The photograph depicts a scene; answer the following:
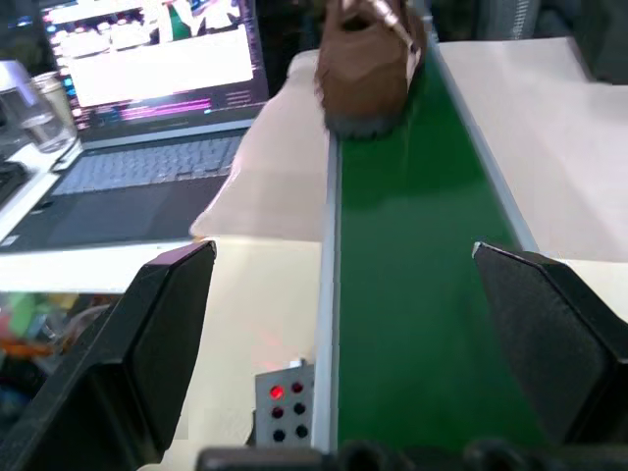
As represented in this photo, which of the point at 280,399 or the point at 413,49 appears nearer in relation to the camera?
the point at 280,399

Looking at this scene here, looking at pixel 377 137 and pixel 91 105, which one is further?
pixel 91 105

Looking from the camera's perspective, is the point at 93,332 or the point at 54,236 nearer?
the point at 93,332

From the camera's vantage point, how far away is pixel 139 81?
0.567 meters

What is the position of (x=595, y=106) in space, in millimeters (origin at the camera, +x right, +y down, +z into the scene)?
(254, -117, 344)

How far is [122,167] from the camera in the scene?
578 millimetres

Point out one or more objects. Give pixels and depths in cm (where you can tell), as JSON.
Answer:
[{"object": "glass", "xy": [29, 109]}, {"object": "shoe", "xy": [368, 69], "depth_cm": 22.6}]

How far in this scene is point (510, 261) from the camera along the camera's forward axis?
3.49 inches

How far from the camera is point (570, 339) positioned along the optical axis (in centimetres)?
6.8

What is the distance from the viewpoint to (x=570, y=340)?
6.8cm

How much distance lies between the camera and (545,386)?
75 mm

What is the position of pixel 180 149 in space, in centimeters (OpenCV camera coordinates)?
(-19.9, -13.0, 57.9)

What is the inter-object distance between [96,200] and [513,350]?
557 millimetres

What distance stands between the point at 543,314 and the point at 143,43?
0.619 metres

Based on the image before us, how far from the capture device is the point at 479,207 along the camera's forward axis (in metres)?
0.178

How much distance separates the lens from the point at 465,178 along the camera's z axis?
19.4cm

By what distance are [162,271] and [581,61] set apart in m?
0.490
